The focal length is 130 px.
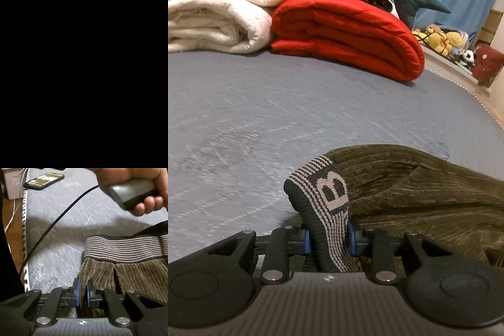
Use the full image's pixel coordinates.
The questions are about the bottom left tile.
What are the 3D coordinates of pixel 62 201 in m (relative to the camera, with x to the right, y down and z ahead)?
(-0.062, -0.144, 0.360)

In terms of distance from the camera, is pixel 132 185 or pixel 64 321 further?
pixel 132 185

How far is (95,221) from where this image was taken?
315mm

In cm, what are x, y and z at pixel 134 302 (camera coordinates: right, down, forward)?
(3.1, 3.1, 7.5)

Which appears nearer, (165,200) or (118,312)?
(118,312)

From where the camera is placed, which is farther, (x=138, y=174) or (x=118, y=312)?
(x=138, y=174)

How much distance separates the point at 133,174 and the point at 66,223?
0.178 m

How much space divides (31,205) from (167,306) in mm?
360

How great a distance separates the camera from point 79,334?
1.95 inches

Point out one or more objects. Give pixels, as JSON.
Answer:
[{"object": "corduroy", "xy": [165, 282]}, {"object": "black cable", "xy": [57, 219]}, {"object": "phone", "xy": [44, 181]}, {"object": "waistband", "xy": [129, 248]}]

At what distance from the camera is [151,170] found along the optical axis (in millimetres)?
143

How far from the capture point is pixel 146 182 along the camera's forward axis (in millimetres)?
162

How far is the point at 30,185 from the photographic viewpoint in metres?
0.390

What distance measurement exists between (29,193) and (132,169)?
1.099ft

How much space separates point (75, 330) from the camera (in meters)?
0.053

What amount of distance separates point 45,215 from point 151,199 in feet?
0.773

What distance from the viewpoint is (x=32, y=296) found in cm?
8.2

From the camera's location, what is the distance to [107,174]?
0.154m
